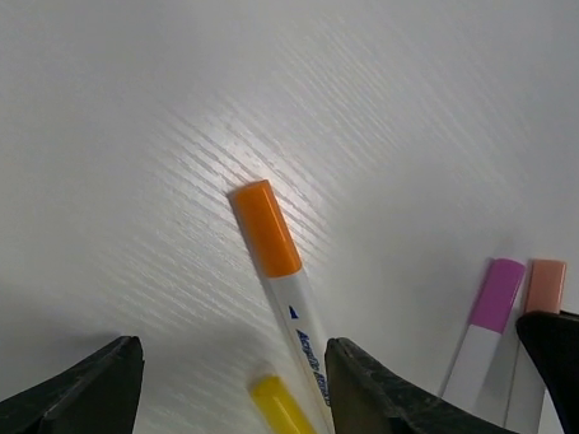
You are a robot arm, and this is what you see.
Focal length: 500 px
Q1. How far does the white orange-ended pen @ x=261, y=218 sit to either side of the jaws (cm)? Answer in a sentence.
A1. The horizontal offset in the image from the tool tip to the white orange-ended pen @ x=261, y=218 is 0.9 cm to the right.

